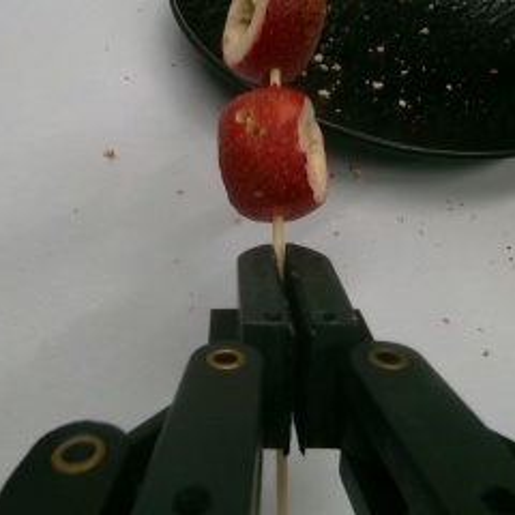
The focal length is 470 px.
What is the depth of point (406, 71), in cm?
21.7
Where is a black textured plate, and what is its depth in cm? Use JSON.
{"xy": [440, 78], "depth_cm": 21.7}
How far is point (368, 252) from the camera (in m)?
0.166
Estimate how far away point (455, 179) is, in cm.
19.3
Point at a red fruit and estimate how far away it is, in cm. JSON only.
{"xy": [271, 138], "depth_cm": 9.0}
